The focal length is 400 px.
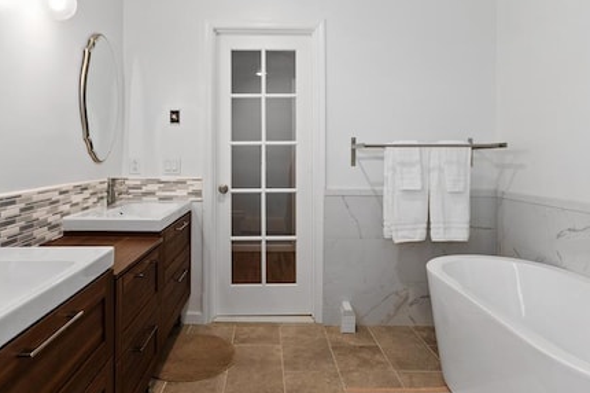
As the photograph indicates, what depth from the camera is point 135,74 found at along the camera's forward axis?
8.79 feet

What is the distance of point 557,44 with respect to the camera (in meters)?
2.30

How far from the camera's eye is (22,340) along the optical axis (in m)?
0.91

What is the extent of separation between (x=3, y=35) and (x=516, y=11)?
2957mm

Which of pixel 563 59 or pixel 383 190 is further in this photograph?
pixel 383 190

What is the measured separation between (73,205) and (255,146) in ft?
4.26

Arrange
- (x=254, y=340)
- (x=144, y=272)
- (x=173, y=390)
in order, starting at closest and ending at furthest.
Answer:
(x=144, y=272)
(x=173, y=390)
(x=254, y=340)

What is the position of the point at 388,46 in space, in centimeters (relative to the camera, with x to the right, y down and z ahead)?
(67, -109, 281)

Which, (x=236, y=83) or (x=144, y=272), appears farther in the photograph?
(x=236, y=83)

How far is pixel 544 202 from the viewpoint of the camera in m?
2.49

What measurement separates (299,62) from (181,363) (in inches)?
83.2

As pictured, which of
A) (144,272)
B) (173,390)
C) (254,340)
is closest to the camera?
(144,272)

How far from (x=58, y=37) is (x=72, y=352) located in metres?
1.49

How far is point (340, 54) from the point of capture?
9.12ft

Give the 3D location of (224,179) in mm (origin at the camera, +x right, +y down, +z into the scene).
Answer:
(-525, -135, 2890)

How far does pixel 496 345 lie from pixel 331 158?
60.7 inches

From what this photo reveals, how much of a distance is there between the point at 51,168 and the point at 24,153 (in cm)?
22

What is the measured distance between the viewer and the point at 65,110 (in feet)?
6.30

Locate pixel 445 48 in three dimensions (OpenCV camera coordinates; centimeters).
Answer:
(108, -108, 285)

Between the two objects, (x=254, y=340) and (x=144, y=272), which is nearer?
(x=144, y=272)

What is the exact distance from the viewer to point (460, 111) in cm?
292

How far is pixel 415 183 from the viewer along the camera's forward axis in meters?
2.67

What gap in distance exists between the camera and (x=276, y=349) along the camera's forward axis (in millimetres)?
2564
